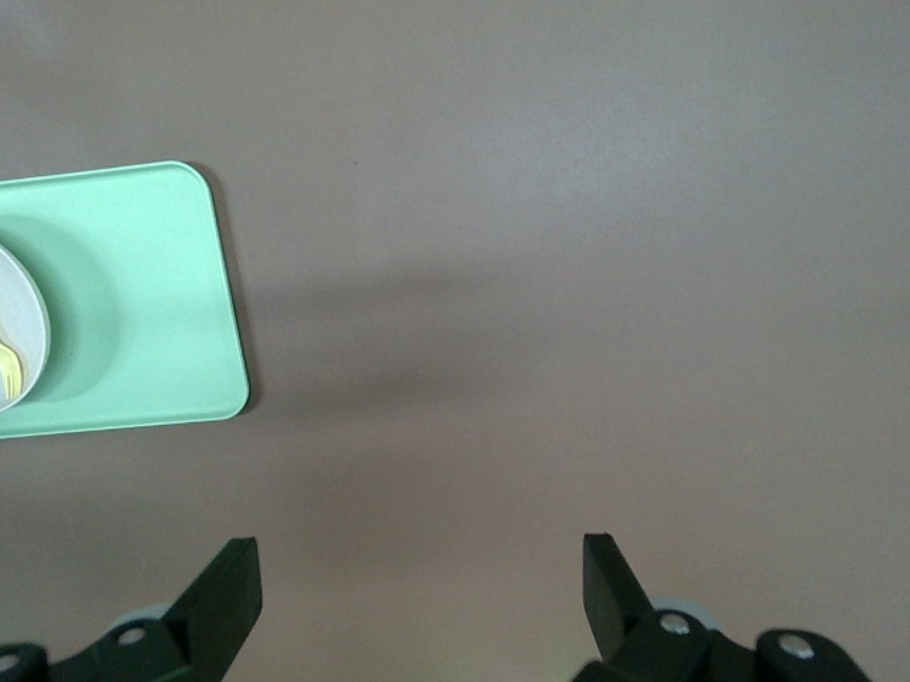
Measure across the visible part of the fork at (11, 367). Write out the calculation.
Physical size ≈ 5.5 cm
Opposite edges: (11, 350), (11, 399)
Size in the image = 399 - 350 = 49 px
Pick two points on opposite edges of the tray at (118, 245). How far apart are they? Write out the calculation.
Physical size ≈ 27.0 cm
Opposite edges: (104, 171), (125, 426)
Size in the image = √((125 - 104)² + (426 - 171)²) = 256 px
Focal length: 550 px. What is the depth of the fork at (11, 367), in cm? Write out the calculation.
Distance from the camera = focal length · physical size / size in the image = 550 · 5.5 / 49 = 61.7 cm
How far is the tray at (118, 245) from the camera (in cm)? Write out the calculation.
Distance from the camera = focal length · physical size / size in the image = 550 · 27.0 / 256 = 58.0 cm
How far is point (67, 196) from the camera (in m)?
0.546
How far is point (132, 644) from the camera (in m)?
0.100
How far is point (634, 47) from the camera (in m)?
0.489
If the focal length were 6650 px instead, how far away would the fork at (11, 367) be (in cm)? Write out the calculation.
Distance from the camera = focal length · physical size / size in the image = 6650 · 5.5 / 49 = 746.4 cm
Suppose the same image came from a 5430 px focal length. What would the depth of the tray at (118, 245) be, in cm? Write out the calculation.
Distance from the camera = focal length · physical size / size in the image = 5430 · 27.0 / 256 = 572.7 cm
